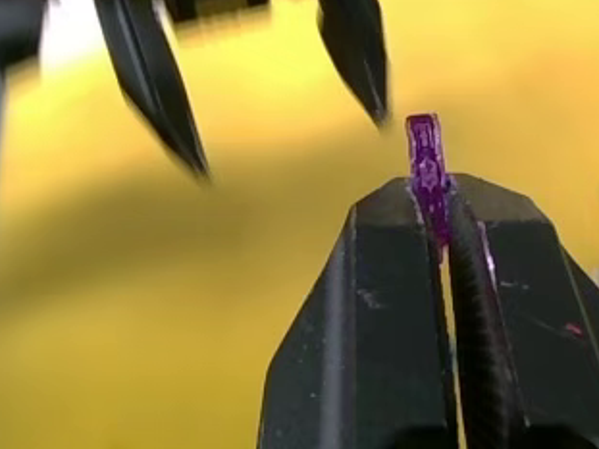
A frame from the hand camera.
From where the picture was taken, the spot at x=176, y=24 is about 264 millimetres away.
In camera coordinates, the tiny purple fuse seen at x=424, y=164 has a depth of 98 millimetres.
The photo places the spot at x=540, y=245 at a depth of 73 millimetres.
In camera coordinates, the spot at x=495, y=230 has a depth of 75 millimetres.
